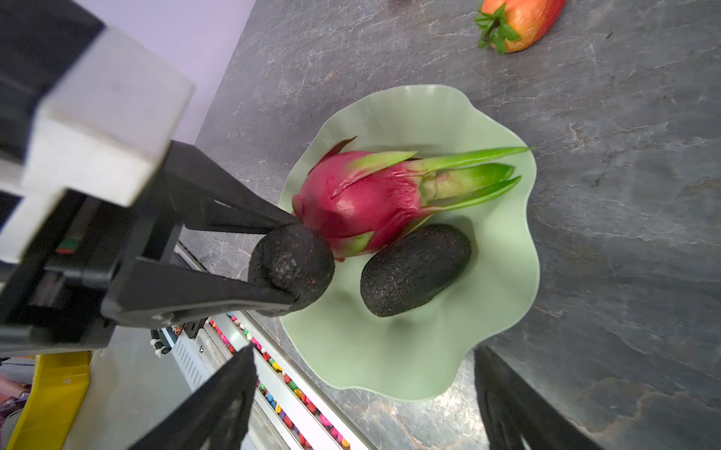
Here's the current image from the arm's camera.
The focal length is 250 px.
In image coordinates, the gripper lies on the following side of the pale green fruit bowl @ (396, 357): left.
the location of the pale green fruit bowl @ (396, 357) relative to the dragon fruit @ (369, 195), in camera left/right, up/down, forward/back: 1.9 cm to the right, 10.5 cm down and 1.0 cm back
